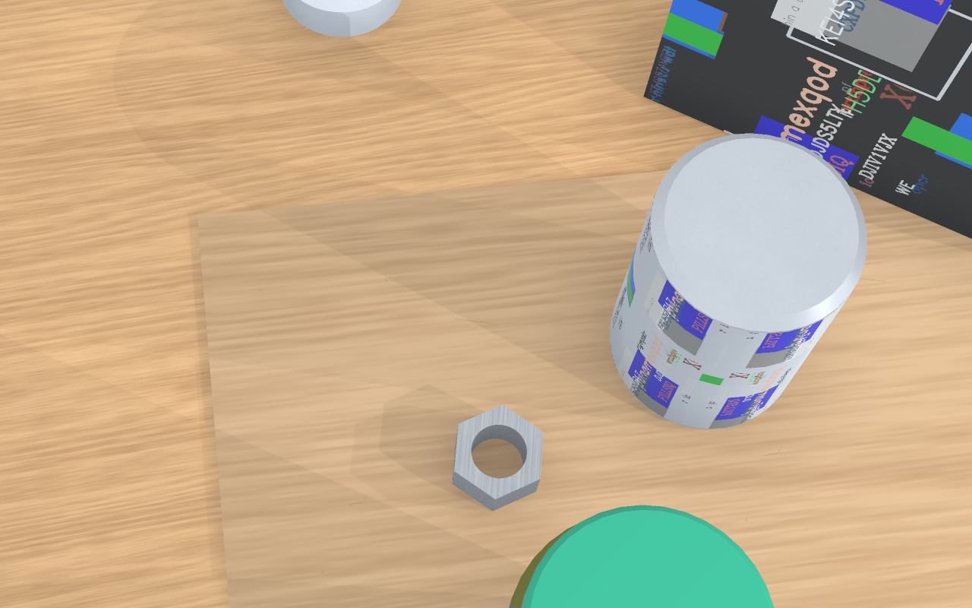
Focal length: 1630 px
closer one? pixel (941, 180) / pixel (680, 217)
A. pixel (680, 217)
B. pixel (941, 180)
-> A.
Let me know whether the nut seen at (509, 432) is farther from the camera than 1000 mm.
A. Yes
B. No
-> B.
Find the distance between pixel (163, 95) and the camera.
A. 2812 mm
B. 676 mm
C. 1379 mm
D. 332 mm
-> B.
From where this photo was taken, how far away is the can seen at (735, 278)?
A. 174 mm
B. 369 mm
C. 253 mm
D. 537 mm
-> D.
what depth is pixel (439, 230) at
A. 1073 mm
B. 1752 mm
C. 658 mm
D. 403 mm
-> C.
